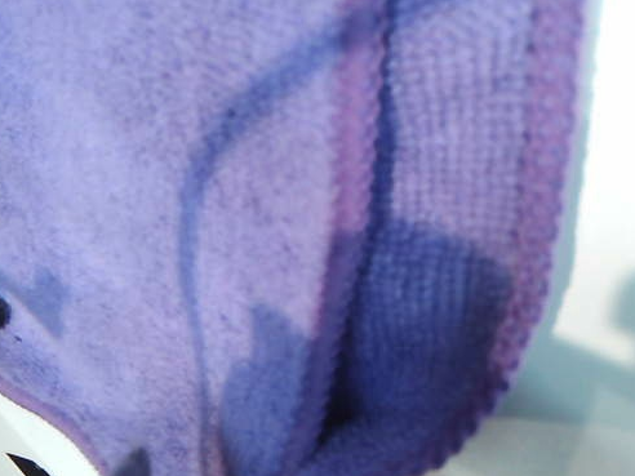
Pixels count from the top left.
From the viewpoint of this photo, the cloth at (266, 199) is 90 mm away.
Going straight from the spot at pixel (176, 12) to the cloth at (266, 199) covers 30 mm.
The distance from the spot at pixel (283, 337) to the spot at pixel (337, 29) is 51 mm.
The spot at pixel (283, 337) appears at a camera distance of 99 mm.
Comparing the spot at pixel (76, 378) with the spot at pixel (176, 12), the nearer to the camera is the spot at pixel (176, 12).
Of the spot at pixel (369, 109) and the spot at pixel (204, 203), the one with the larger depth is the spot at pixel (204, 203).
